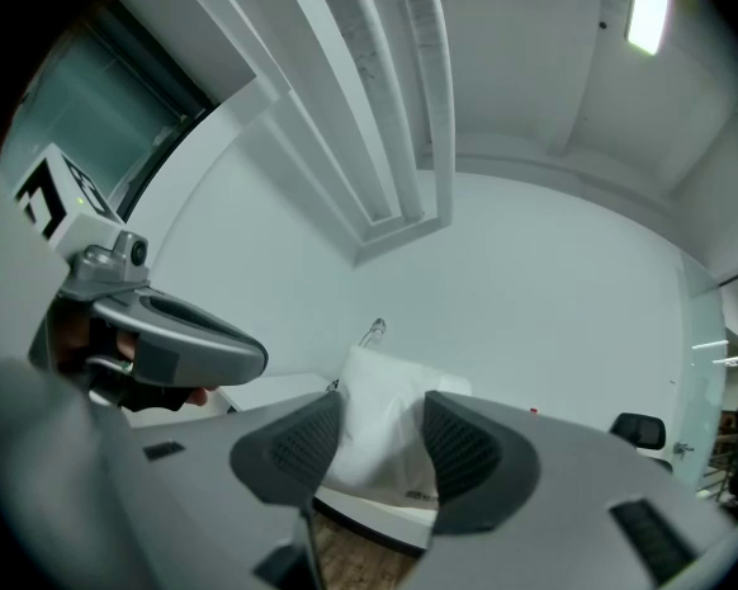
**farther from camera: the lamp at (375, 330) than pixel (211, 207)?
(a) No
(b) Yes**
(b)

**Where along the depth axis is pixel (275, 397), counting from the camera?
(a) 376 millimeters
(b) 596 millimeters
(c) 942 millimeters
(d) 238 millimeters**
(b)

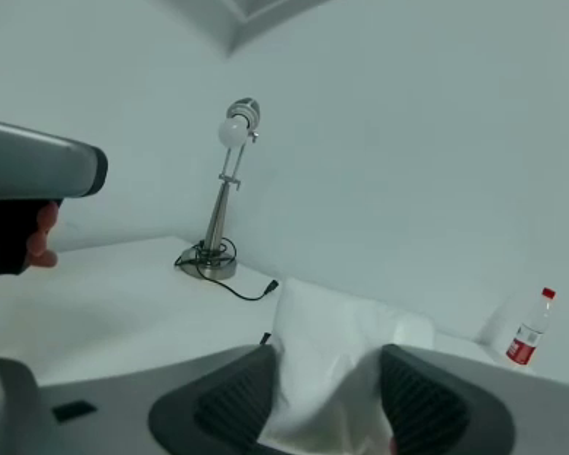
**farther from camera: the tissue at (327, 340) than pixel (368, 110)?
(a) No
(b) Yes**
(a)

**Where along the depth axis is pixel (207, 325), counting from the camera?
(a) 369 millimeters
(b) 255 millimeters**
(a)

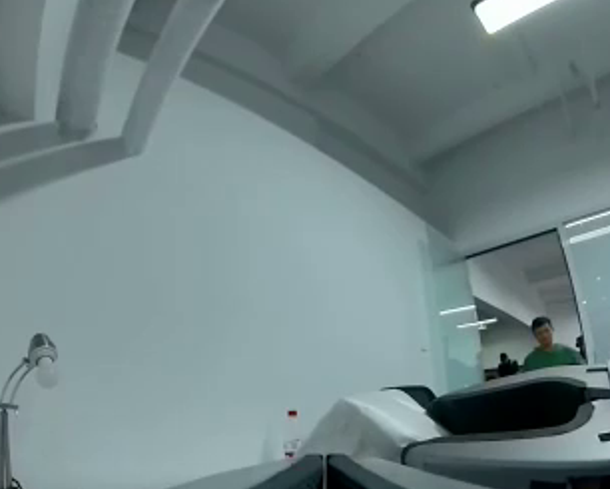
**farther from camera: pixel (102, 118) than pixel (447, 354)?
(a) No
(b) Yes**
(a)

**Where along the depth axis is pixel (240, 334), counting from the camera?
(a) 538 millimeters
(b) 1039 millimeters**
(b)

